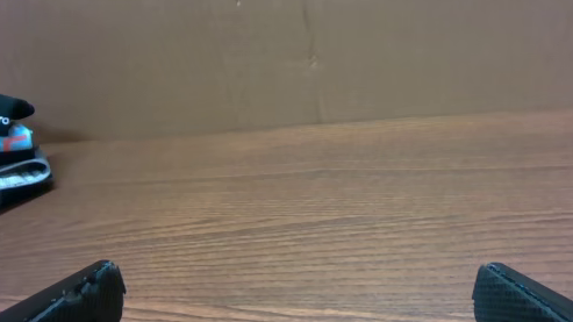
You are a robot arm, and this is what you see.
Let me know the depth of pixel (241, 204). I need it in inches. Approximately 18.5 in
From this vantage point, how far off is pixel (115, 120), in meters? Approximately 0.714 m
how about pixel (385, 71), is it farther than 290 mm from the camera Yes
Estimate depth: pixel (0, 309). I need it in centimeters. Approximately 38.1 cm
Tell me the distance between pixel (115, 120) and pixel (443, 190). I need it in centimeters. Approximately 58.8 cm
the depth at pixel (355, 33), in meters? Approximately 0.558 m
